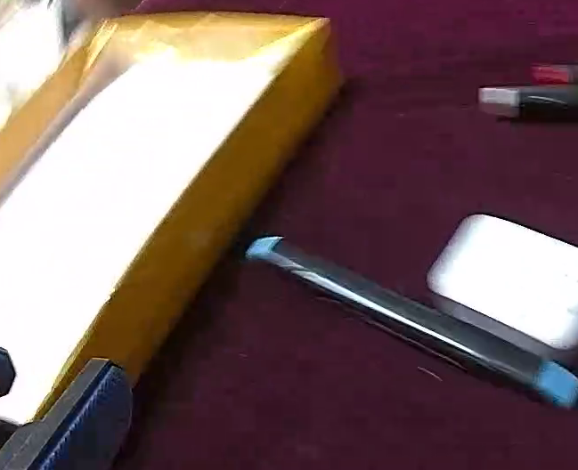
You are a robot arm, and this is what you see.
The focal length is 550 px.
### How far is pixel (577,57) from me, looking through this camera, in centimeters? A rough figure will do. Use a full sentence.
Pixel (577,57) lies at roughly 27 cm from the camera.

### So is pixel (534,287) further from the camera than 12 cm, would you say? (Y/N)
Y

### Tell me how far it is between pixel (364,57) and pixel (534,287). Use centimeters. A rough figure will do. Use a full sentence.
The distance of pixel (364,57) from pixel (534,287) is about 21 cm.

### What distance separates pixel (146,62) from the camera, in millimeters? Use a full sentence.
From the viewpoint of this photo, pixel (146,62) is 403 mm away.

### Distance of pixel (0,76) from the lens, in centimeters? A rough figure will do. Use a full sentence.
Pixel (0,76) has a depth from the camera of 168 cm.

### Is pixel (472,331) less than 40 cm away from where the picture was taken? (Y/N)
Y

